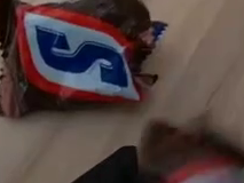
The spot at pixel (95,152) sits 0.11 meters from the camera.
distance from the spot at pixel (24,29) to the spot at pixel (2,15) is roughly 0.01 meters
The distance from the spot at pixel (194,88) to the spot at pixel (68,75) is 0.04 meters.
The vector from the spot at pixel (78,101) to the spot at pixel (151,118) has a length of 0.02 meters.
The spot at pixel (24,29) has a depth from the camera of 0.10 meters.
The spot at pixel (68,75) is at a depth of 0.11 meters.
